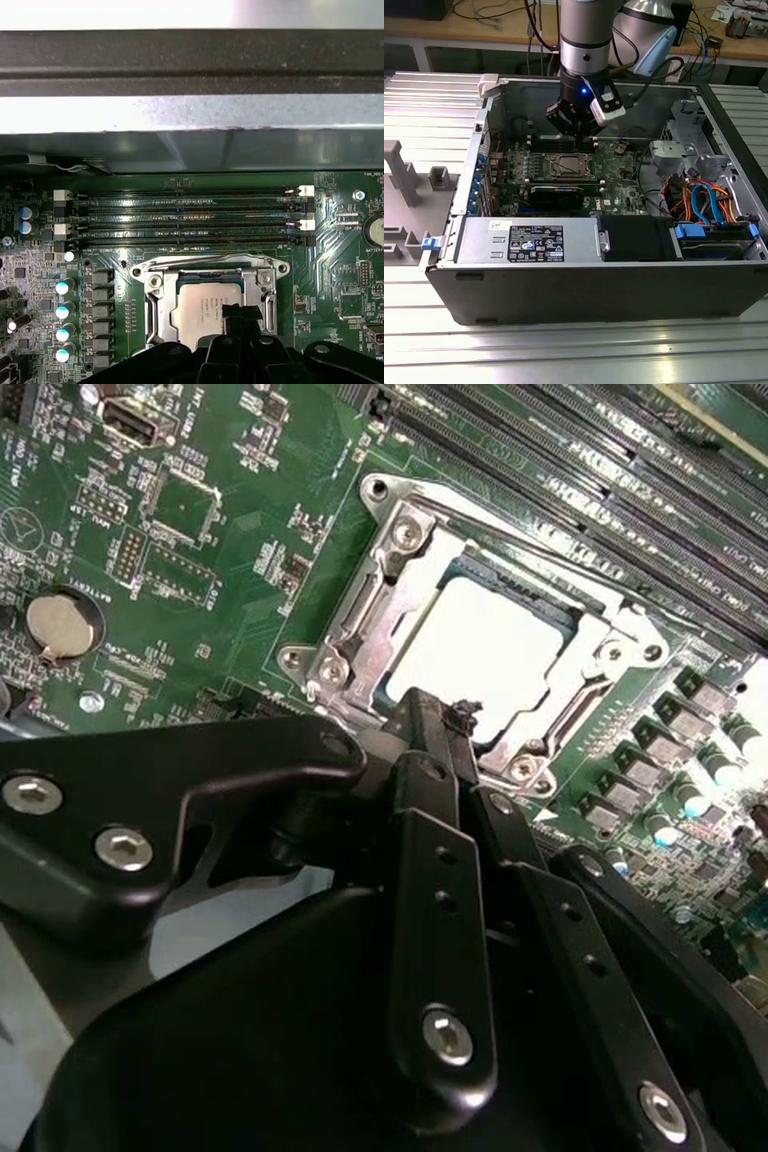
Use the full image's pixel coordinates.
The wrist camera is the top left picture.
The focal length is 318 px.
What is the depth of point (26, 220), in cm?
19.8
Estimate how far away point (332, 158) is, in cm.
16.2
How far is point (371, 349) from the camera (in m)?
0.206
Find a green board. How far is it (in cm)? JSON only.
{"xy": [341, 272], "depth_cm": 20.7}
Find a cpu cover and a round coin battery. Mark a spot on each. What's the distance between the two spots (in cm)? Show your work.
Cpu cover: at (265, 281), depth ~ 20.0 cm
Round coin battery: at (381, 233), depth ~ 20.2 cm
Offset in the image plane ~ 8.0 cm
Depth offset = 20.2 - 20.0 = 0.2 cm
Straight-line distance = sqrt(offset in the image plane**2 + depth offset**2) = sqrt(8.0**2 + 0.2**2) = 8.0 cm
